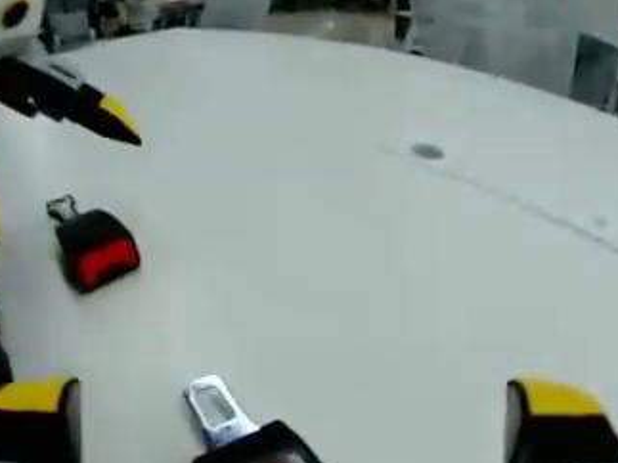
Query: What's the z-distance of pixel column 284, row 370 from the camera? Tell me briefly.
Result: Looks like 211 mm.
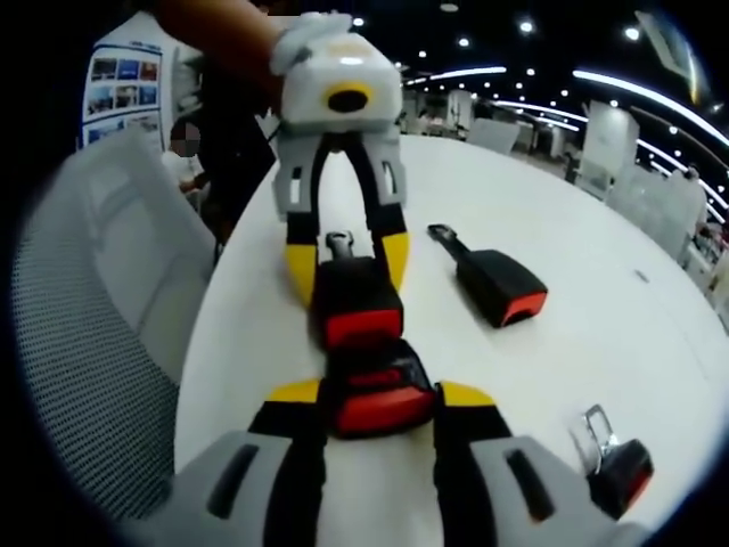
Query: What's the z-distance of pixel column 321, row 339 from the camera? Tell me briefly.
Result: Looks like 150 mm.
